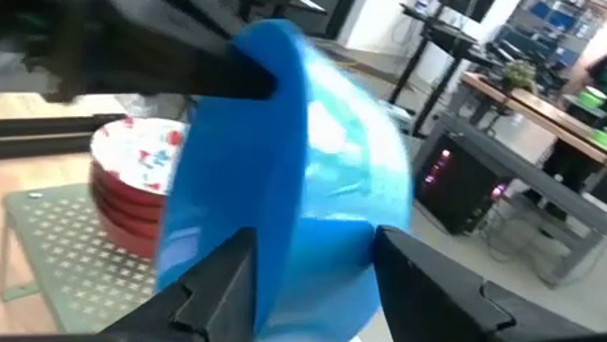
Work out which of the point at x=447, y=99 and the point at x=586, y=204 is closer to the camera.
the point at x=586, y=204
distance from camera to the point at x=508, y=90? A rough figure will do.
approximately 293 centimeters
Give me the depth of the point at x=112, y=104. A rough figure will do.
approximately 80 centimeters
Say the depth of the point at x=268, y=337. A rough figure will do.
approximately 10 centimeters
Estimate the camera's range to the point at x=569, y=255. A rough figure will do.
approximately 287 centimeters
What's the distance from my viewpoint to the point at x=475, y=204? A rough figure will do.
approximately 282 centimeters
